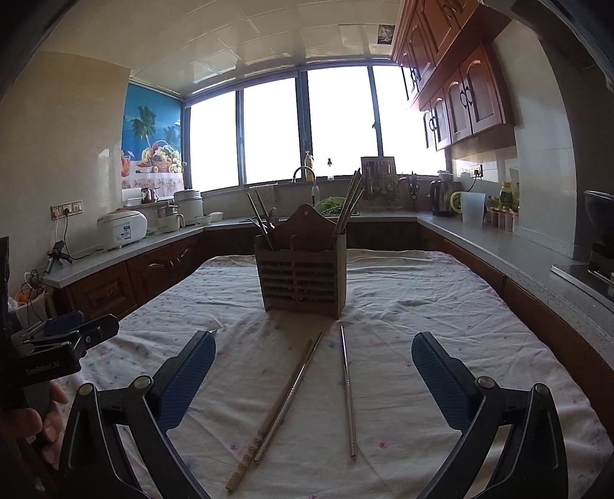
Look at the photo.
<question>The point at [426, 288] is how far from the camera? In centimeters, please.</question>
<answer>roughly 46.2 centimeters</answer>
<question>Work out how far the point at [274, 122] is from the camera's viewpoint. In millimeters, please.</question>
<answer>roughly 1978 millimeters</answer>
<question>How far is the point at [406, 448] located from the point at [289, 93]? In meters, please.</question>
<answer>roughly 2.512 meters</answer>
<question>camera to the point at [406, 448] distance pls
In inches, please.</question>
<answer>roughly 5.7 inches</answer>
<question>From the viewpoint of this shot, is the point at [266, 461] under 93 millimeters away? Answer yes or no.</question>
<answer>no</answer>
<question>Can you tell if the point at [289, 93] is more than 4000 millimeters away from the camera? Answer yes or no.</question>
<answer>no</answer>
